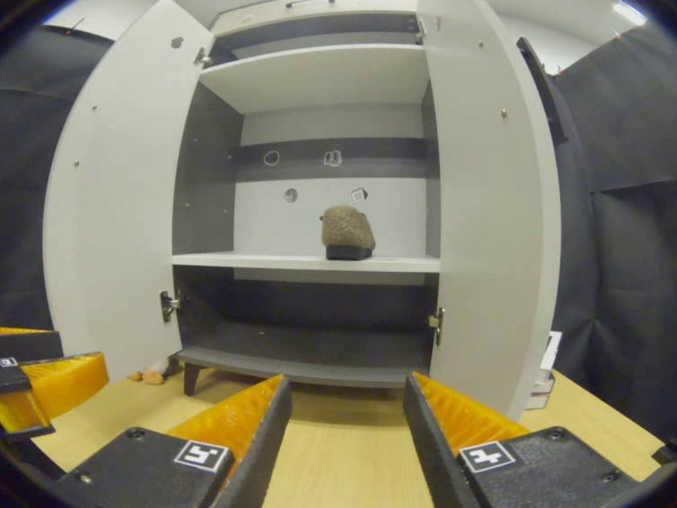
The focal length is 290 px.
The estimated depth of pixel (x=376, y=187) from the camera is 26.0 in.
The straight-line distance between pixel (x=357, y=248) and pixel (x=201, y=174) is 16.0 in.
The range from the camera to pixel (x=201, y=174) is 21.7 in.
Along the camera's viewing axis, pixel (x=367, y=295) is 26.1 in out.
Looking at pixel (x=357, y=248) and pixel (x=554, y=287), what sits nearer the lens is pixel (x=554, y=287).
